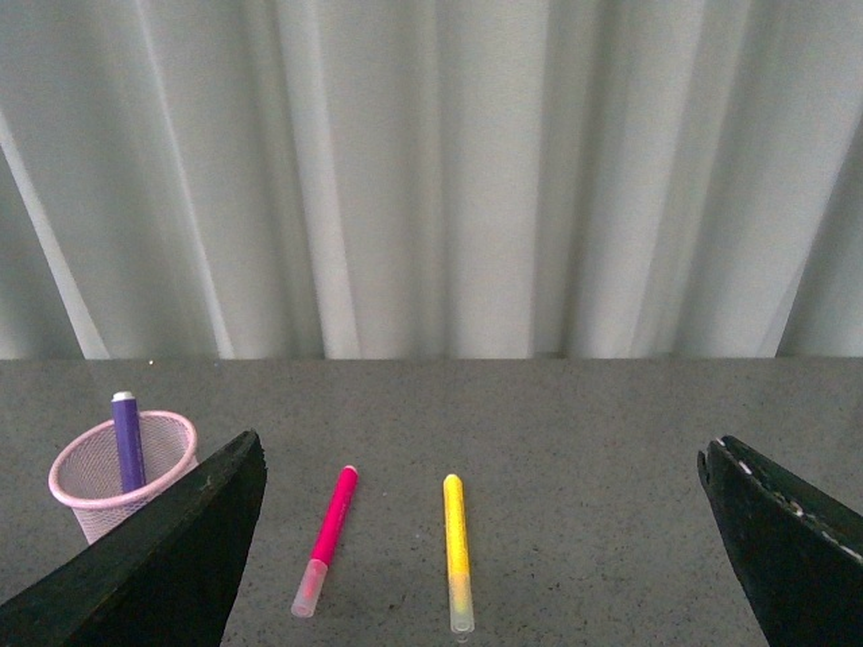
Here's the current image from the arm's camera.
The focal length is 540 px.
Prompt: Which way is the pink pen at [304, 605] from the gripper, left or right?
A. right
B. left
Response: B. left

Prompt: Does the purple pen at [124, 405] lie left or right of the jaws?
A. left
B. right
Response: A. left

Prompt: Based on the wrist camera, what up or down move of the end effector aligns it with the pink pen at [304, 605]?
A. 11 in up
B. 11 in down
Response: B. 11 in down

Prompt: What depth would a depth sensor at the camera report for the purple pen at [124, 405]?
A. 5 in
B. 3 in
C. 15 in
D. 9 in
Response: C. 15 in

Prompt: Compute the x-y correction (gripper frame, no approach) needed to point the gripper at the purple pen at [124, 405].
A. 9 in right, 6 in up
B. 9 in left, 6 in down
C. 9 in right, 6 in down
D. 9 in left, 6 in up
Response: B. 9 in left, 6 in down

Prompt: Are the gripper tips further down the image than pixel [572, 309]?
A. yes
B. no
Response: A. yes

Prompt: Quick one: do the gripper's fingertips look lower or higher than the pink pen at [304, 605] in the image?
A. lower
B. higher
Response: B. higher

